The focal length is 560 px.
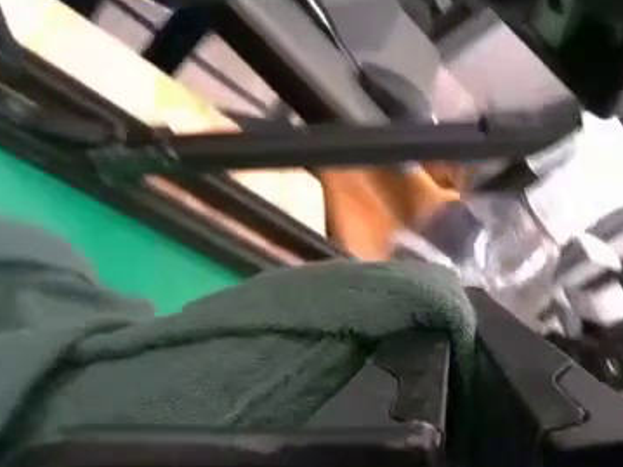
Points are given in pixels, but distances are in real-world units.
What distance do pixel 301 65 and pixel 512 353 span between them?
514 millimetres

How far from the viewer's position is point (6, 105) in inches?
13.18

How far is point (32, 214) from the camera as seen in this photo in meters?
0.323

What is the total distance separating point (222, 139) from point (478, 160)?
0.506 feet

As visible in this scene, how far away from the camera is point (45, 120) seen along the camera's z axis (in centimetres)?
34.4

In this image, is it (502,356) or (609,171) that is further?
(609,171)

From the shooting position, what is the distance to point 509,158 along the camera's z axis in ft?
1.072

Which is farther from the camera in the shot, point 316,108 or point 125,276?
point 316,108

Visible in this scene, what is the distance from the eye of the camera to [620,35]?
0.428 ft

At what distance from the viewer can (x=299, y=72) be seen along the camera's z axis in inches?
21.80

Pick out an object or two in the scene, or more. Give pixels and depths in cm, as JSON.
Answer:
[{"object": "dark green garment", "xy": [377, 313], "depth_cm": 9.0}]

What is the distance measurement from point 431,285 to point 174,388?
0.047 metres

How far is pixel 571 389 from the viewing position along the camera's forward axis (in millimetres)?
62

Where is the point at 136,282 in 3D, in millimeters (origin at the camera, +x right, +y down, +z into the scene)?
(-100, 28, 343)

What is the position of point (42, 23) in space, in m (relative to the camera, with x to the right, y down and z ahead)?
(-0.192, -0.152, 0.424)

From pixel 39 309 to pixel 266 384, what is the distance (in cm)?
20.7

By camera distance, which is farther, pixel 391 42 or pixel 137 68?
pixel 391 42

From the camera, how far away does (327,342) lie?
93 mm
